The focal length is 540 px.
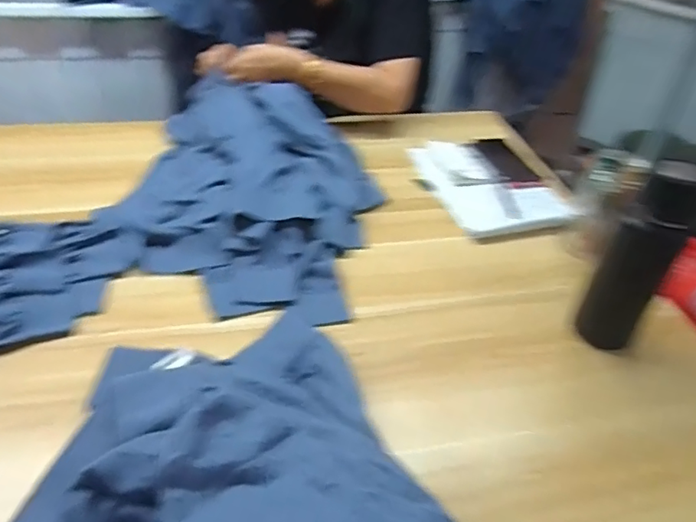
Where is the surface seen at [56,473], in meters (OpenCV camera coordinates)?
(-0.275, 0.200, 0.509)

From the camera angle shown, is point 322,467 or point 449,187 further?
point 449,187

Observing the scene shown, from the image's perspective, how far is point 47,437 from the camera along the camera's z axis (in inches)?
21.99

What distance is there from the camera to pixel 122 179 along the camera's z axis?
0.99m

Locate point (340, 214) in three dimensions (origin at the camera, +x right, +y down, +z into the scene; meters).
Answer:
(-0.012, -0.070, 0.824)

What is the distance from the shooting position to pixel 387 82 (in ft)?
3.43

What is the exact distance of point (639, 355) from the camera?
66.5 centimetres

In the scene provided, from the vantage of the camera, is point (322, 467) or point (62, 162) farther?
point (62, 162)

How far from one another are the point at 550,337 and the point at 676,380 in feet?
0.47

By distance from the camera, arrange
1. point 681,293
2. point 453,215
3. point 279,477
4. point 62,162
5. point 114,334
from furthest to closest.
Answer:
point 62,162 > point 453,215 > point 681,293 > point 114,334 > point 279,477

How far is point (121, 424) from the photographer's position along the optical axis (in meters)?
0.52

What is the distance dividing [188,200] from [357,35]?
567mm

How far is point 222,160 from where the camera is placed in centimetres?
85.6

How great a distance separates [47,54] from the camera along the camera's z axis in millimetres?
1405

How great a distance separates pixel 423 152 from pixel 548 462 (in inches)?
24.49

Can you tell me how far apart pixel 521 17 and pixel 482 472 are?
170.7 centimetres

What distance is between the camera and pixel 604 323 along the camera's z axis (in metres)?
0.67

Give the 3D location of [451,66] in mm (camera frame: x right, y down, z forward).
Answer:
(346, -653, 1831)

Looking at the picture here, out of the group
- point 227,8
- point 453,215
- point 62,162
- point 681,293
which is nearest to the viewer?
point 681,293

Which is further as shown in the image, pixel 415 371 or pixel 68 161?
pixel 68 161

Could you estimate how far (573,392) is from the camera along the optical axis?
2.106 feet

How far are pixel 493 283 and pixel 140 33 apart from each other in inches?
45.62

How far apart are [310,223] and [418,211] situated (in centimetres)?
20.0
